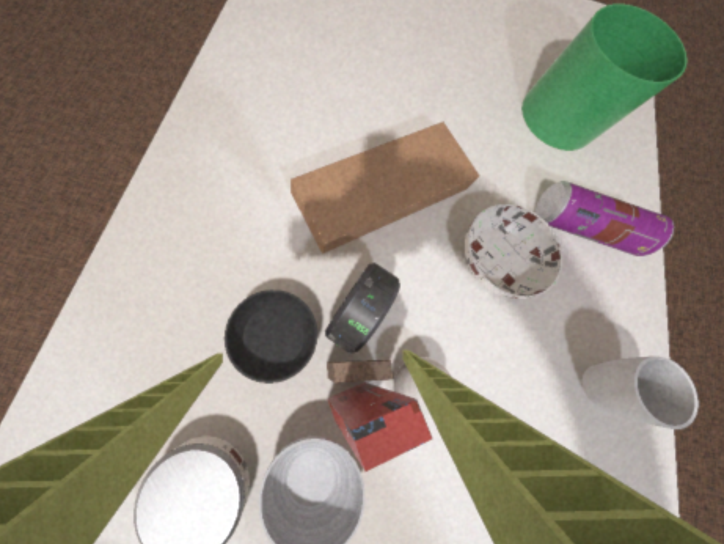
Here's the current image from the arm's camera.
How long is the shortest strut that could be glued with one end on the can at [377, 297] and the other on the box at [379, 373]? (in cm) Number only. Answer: 0.7
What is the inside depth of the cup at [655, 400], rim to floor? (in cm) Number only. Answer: 6.1
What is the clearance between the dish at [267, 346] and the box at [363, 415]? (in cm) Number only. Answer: 3.8
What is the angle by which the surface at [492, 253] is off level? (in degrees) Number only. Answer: 0
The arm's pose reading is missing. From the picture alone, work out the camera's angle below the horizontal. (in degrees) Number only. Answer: 70
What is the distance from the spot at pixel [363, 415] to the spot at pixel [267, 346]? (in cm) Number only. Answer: 15.2
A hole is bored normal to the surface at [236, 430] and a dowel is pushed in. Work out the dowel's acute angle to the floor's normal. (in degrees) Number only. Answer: 0
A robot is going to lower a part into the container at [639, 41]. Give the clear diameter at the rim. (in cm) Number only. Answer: 11.0
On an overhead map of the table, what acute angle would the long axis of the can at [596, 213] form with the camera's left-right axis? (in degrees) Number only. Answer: 16
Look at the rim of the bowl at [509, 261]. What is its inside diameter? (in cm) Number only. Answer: 10.7
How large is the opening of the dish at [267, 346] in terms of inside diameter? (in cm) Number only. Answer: 8.2
